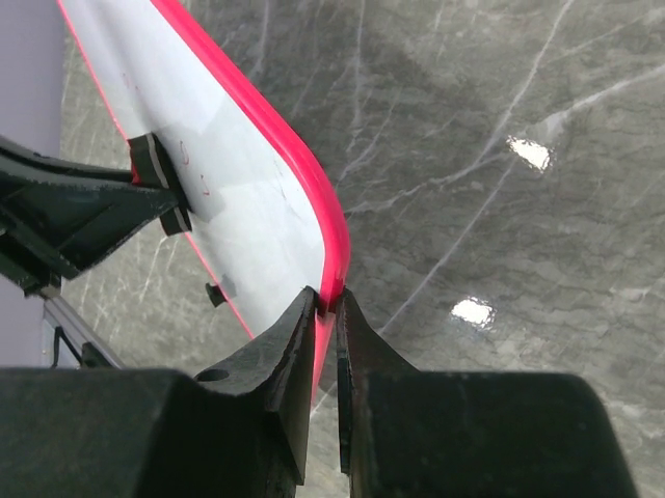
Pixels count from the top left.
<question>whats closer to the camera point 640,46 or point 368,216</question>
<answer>Point 640,46</answer>
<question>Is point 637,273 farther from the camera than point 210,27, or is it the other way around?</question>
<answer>Point 210,27</answer>
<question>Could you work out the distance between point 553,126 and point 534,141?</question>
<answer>1.3 cm</answer>
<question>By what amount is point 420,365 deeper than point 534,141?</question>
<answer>6.0 cm</answer>
